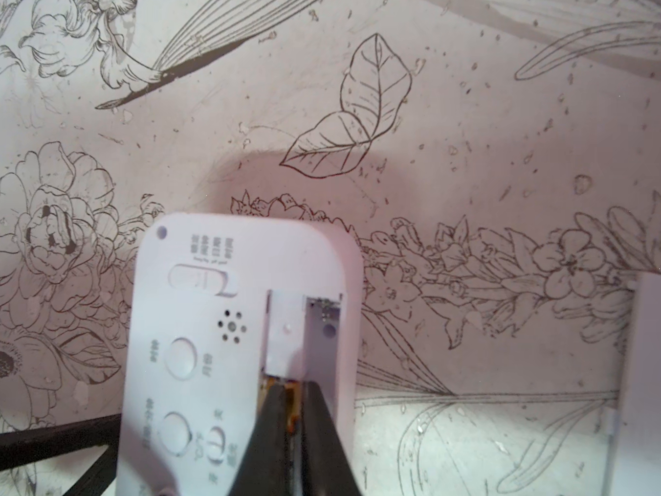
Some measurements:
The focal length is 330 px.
Of the buttons seen at [183, 357] and the contacts, how many sit further right in the photo than the contacts: one or none?
1: none 2: one
1: none

When pixel columns are numbered from the right, which object has the smaller column index, the contacts or the buttons seen at [183, 357]?
1: the buttons 2: the contacts
2: the contacts

